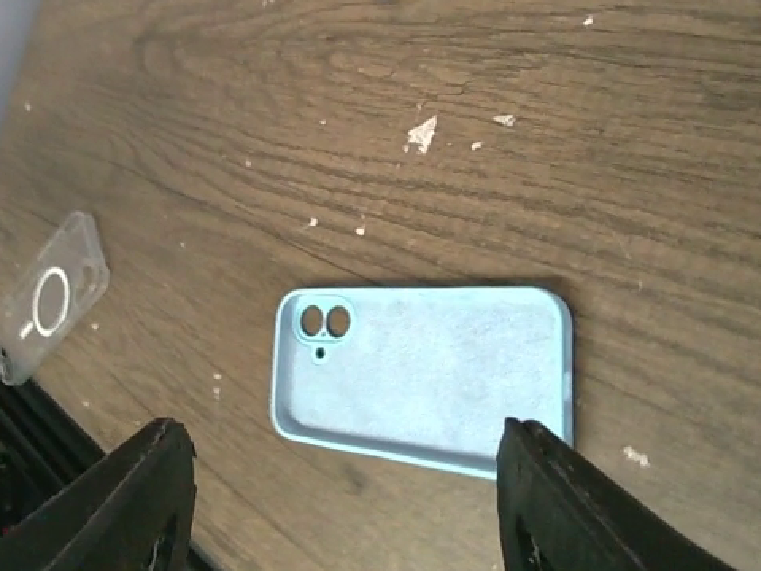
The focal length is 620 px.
### Width across the light blue case, please.
7.7cm

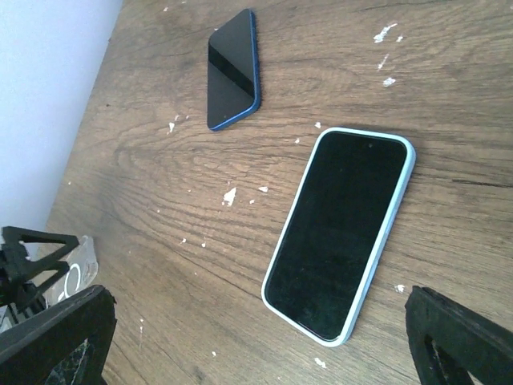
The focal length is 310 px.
### Width across the phone case at (406, 170), please.
7.6cm

